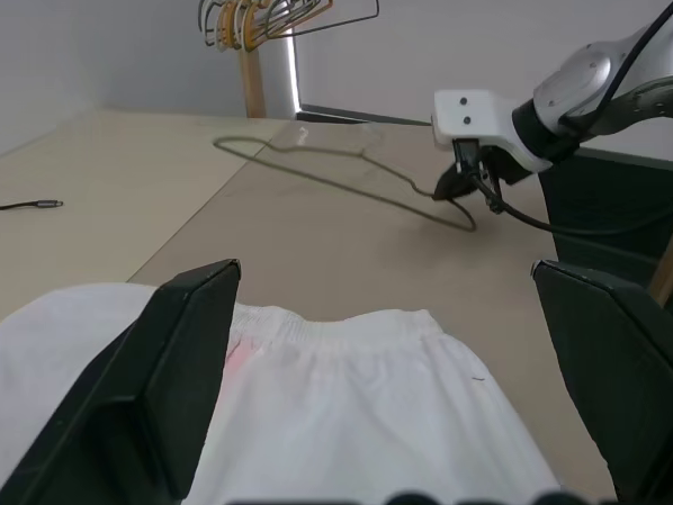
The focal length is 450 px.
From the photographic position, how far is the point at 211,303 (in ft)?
0.276

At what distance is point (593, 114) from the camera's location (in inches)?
12.49

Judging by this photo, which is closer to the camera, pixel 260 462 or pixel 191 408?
pixel 191 408

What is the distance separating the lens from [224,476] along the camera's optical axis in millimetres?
258

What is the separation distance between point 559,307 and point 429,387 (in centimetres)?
22.0

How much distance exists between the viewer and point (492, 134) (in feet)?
1.153

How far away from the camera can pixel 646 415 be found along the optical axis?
0.218 ft

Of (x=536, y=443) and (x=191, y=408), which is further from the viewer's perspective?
(x=536, y=443)

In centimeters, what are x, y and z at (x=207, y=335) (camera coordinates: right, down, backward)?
(-2.4, 1.5, -8.2)

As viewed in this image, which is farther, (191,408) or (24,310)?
(24,310)

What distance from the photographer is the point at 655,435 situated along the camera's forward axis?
65 millimetres

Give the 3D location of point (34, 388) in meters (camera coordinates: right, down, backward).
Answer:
(-0.216, 0.097, -0.319)

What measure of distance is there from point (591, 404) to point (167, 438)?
73mm

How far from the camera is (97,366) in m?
0.065

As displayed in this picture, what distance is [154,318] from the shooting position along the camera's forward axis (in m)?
0.072

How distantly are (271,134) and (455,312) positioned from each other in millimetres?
495

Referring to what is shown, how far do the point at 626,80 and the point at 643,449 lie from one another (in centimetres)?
31.2

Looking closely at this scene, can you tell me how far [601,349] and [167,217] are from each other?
0.519m

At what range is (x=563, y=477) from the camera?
245mm

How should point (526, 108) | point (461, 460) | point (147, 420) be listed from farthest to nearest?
point (526, 108)
point (461, 460)
point (147, 420)

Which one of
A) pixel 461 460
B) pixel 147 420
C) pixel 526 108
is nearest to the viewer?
pixel 147 420

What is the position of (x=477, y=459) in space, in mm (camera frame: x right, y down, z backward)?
(82, 120, -256)

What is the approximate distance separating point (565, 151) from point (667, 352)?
0.339m
